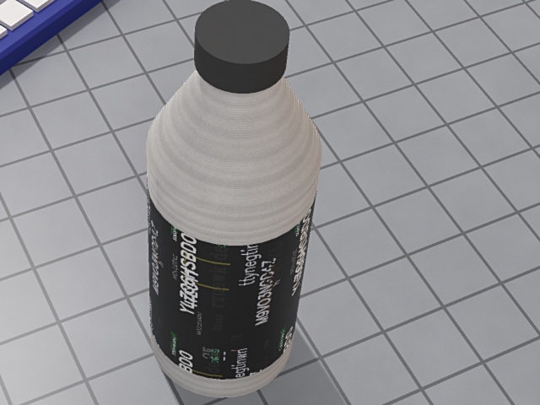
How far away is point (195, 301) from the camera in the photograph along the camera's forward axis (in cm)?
41.9

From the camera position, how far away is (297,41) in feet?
2.010

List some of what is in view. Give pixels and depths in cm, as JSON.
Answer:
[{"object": "bottle", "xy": [229, 207], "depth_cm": 37.4}]

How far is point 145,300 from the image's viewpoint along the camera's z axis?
0.498m

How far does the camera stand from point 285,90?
372mm

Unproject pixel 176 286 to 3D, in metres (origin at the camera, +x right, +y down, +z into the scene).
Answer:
(-0.035, 0.031, 0.418)

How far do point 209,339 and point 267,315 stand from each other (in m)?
0.025

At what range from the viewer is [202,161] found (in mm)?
370

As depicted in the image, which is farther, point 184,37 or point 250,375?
point 184,37

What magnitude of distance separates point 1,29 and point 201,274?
237 mm

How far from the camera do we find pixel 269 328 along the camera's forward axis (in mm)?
439

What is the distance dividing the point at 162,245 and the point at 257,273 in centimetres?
3.6

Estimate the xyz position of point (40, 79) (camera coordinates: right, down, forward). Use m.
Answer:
(-0.119, -0.064, 0.581)

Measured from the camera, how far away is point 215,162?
0.369m

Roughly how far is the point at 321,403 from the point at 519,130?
0.645 ft

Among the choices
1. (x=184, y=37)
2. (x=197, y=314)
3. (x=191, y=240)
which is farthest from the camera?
(x=184, y=37)

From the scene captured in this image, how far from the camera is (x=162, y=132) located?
1.253 feet

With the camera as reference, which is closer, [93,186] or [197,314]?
[197,314]
